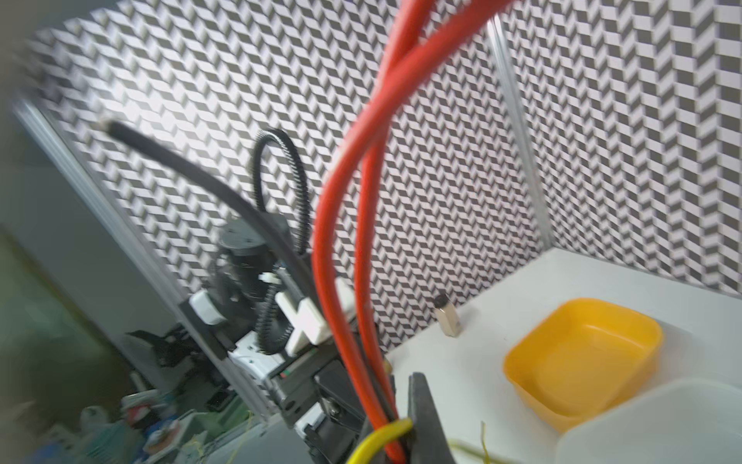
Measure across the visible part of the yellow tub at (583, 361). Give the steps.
Real span ~ 26.4 cm
Edges: (531, 408), (638, 313)
Span in pixels = sqrt((638 - 531)**2 + (408 - 313)**2) = 143 px
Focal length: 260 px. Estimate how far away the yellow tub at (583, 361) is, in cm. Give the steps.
Distance = focal length * real span / span in pixels = 260 * 26.4 / 143 = 48.0 cm
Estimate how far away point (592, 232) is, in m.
0.728
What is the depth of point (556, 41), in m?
0.591
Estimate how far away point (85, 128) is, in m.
0.536
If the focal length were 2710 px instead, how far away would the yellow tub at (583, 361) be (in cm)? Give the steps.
Distance = focal length * real span / span in pixels = 2710 * 26.4 / 143 = 500.3 cm
